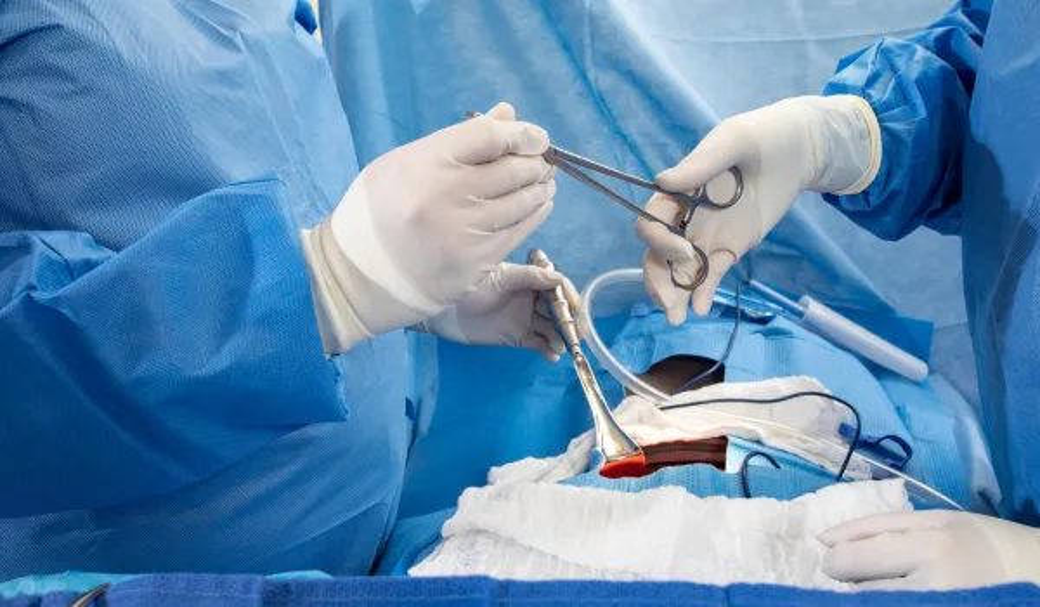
**Question:** What is the distance between the camera and point (x=14, y=479)?
(1) 39 centimetres (2) 64 centimetres (3) 15 centimetres (4) 24 centimetres
**Answer:** 2

**Question:** i need the depth for the white latex glove @ (x=427, y=226)
(1) 43 centimetres (2) 109 centimetres (3) 27 centimetres (4) 68 centimetres
**Answer:** 4

**Question:** Distance of the white towel @ (x=649, y=533) from the lens?
(1) 69 centimetres (2) 49 centimetres
**Answer:** 1

